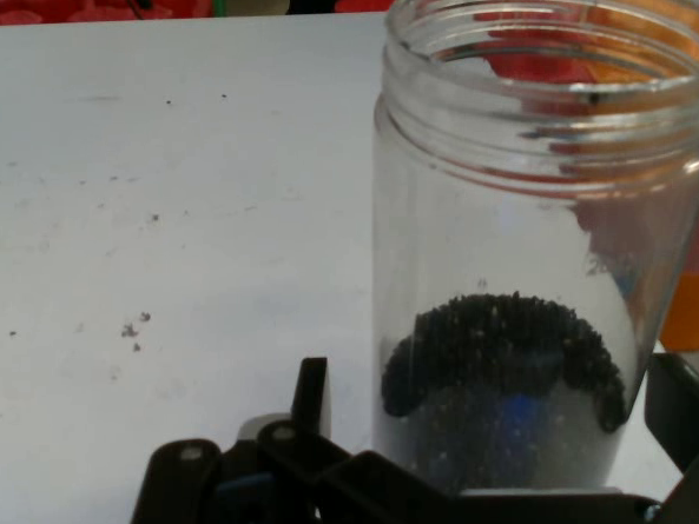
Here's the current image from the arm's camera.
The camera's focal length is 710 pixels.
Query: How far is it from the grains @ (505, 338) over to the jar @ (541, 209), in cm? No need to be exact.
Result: ~3 centimeters
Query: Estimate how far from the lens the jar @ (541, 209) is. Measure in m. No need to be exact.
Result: ~0.12 meters
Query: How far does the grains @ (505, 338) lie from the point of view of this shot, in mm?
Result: ~139 millimeters
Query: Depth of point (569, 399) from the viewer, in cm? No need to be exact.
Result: ~15 centimeters
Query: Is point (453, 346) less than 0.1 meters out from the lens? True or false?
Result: False
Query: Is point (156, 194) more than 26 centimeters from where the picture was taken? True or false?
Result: True
